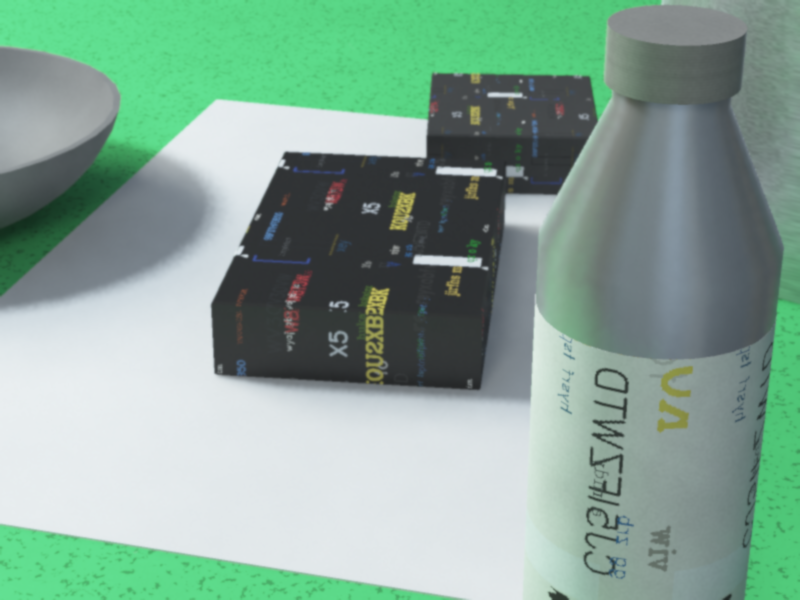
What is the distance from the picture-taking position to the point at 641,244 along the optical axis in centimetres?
36.6

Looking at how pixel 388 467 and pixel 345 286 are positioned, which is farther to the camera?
pixel 345 286

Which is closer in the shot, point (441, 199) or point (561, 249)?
point (561, 249)

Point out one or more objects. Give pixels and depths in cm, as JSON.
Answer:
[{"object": "box", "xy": [513, 124], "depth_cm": 71.3}]

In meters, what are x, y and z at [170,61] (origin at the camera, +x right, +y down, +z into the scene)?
(-0.118, -0.122, 0.873)

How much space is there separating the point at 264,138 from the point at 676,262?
16.89 inches

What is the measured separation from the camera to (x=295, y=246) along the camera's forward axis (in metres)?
0.60

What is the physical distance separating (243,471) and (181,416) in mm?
40

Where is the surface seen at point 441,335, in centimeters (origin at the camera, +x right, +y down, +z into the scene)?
(1.3, 1.2, 55.3)

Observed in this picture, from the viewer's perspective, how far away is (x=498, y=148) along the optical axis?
0.70 meters

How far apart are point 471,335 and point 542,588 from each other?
149mm

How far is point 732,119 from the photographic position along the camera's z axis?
37.2cm

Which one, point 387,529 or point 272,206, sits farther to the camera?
point 272,206

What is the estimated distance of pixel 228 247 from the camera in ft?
2.18

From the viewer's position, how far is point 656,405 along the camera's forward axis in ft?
1.24

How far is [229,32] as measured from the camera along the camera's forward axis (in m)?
0.92

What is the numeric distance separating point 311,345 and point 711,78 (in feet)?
0.76

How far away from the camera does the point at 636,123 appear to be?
0.37 meters
